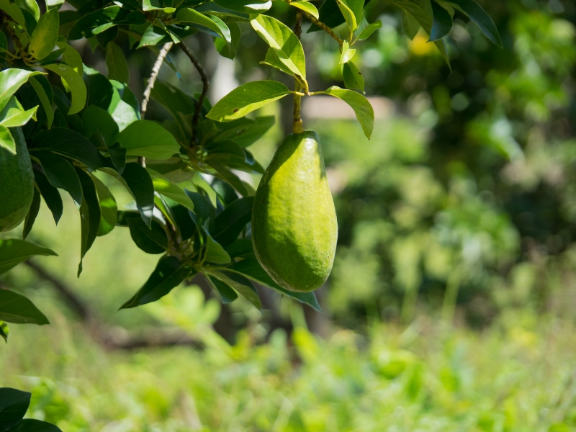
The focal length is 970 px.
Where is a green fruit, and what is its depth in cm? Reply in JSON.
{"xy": [295, 215], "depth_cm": 85.7}
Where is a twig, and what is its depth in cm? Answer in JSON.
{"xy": [151, 86], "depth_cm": 97.2}
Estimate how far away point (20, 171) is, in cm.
80.9
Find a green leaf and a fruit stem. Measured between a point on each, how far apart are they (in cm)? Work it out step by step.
Green leaf: pixel (87, 215), depth: about 91.1 cm
Fruit stem: pixel (298, 85), depth: about 87.5 cm
Difference in the image plane: about 23.0 cm
Depth difference = 91.1 - 87.5 = 3.6 cm
Total distance = sqrt(difference in the image plane^2 + depth difference^2) = sqrt(23.0^2 + 3.6^2) = 23.3 cm
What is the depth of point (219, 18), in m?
0.89
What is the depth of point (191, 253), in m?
0.98
